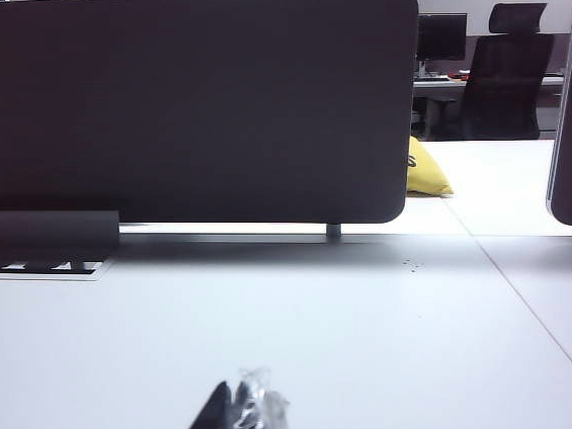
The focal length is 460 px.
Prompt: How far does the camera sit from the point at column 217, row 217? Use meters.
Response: 0.678 meters.

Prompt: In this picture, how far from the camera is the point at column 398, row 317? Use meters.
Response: 0.485 meters.

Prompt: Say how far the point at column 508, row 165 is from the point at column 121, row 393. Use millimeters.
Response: 980 millimeters.

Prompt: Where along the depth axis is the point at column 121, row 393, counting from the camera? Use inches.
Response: 15.2 inches.

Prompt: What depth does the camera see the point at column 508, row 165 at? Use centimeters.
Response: 107.2 centimeters.

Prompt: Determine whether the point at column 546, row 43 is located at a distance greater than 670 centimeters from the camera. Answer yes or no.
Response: No.

